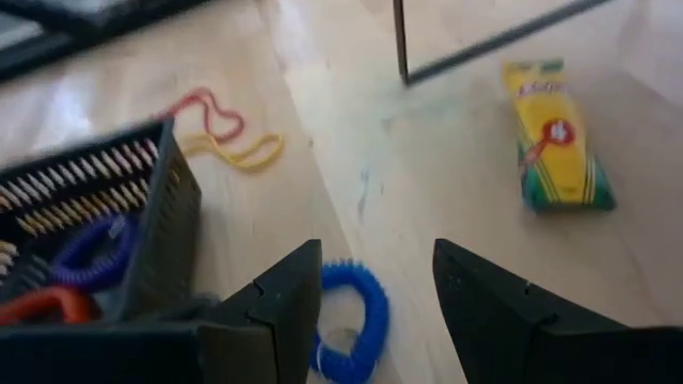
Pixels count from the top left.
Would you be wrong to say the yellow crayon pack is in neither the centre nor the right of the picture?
yes
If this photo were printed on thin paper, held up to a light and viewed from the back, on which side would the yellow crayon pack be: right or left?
left
